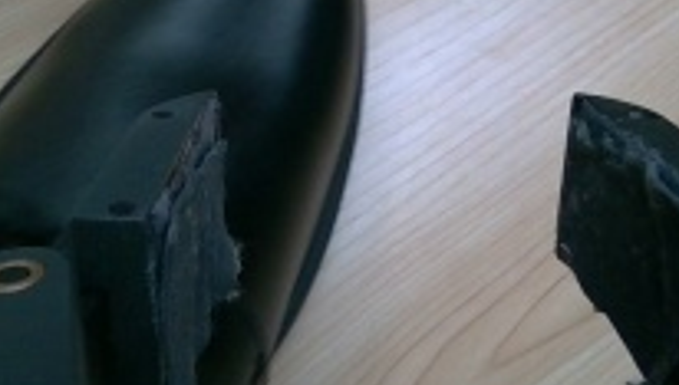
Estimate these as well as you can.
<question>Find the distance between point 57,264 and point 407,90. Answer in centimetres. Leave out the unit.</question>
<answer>17.5</answer>
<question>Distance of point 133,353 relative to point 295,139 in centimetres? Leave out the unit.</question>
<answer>11.4</answer>
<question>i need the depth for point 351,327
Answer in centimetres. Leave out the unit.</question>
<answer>20.6</answer>
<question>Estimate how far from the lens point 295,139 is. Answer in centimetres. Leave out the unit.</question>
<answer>18.5</answer>
